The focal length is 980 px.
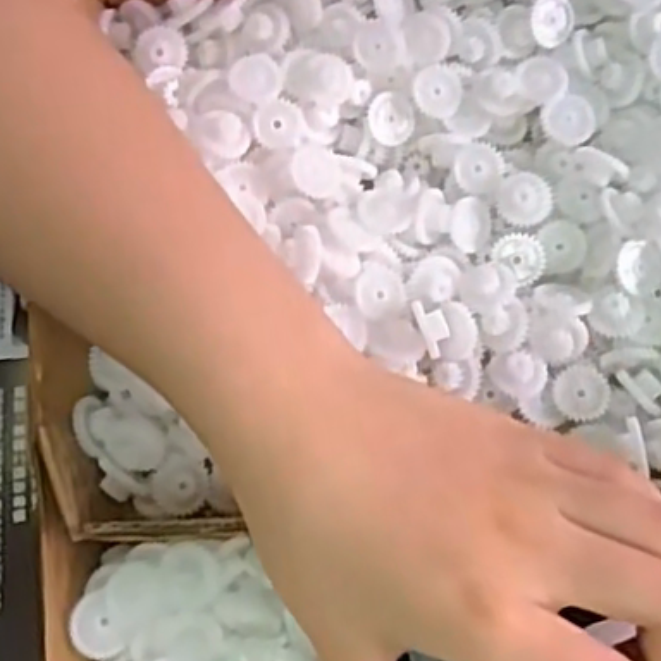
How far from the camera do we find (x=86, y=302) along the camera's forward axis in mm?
299

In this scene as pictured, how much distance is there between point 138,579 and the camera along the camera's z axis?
322 mm

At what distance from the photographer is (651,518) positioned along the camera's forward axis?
0.938 ft

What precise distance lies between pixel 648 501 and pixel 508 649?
0.059 metres

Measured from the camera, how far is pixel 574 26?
14.28 inches

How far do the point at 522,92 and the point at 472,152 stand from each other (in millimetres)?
30

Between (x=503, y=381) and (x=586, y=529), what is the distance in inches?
3.19

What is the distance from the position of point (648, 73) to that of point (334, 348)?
168mm

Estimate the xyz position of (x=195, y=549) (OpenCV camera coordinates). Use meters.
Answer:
(-0.042, 0.068, 0.321)

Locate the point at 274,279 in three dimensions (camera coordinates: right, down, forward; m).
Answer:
(-0.016, -0.015, 0.286)

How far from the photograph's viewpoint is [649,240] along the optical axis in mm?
348

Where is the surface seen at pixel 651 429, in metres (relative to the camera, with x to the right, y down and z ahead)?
(0.112, 0.033, 0.347)

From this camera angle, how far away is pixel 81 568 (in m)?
0.335

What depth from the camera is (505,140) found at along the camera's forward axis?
37.4 cm

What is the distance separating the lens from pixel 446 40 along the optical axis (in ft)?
1.186

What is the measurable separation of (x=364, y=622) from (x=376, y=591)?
11 millimetres

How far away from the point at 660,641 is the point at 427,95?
0.199 metres

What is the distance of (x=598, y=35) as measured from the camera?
365mm
